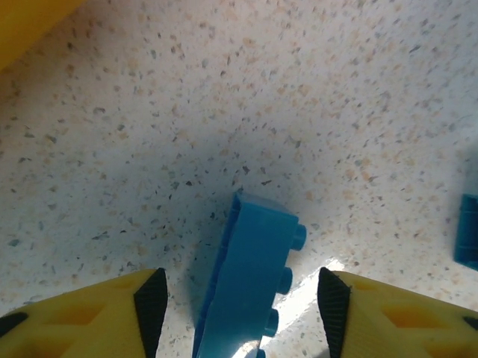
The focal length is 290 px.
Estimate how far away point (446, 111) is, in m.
0.126
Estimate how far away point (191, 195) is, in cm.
12.0
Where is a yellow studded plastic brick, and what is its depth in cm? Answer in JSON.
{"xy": [25, 19], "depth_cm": 8.3}
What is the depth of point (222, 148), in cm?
12.0
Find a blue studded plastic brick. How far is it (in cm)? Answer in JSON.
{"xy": [467, 235], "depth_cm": 12.7}
